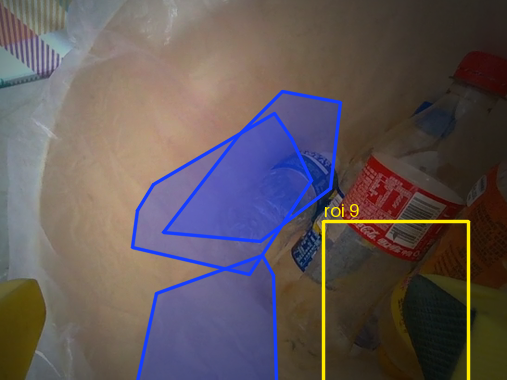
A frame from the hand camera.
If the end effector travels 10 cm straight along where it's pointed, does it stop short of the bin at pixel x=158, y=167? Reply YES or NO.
YES

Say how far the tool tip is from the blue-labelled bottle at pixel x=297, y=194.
25.3 cm

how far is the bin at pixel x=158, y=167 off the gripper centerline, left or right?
left 4.2 cm

